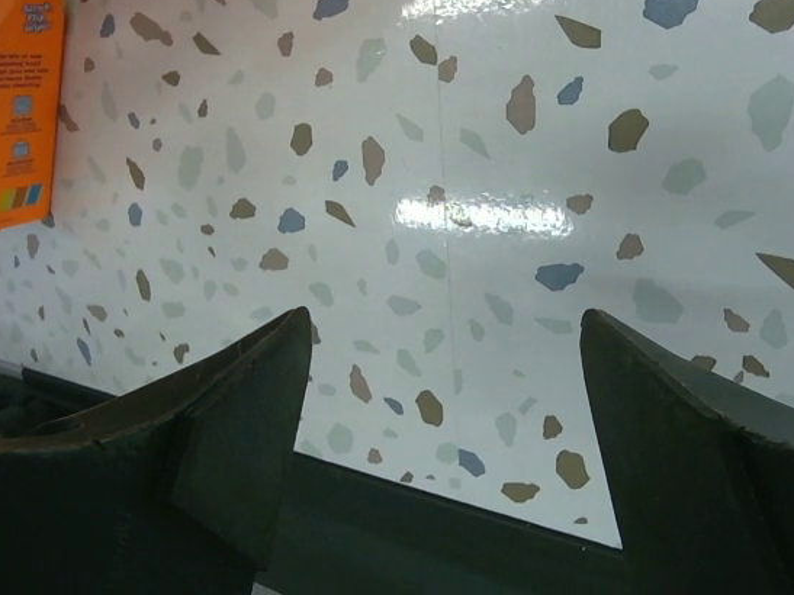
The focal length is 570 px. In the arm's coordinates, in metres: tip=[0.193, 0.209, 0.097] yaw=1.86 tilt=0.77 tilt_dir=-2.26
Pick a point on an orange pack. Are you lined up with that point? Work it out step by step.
Orange pack: pixel (18, 71)
Where the gripper would land if lowered vertically: (551, 251)
Gap right in the image ≈ -0.287 m
Gap up in the image ≈ 0.073 m
Image right, in the arm's axes = (cos(yaw), sin(yaw)) = (cos(1.86), sin(1.86)) = (-0.285, 0.958)
Image up, in the arm's axes = (-sin(yaw), cos(yaw)) = (-0.958, -0.285)
Move = gap right × image right + gap up × image up = -0.287 × (-0.285, 0.958) + 0.073 × (-0.958, -0.285) = (0.012, -0.296) m
New position = tip + move = (0.193, 0.209) + (0.012, -0.296) = (0.205, -0.087) m
Length of the move = √(0.012² + (-0.296)²) = 0.296 m
Lined up (within 0.02 m)? 0.296 ≥ 0.02, so no
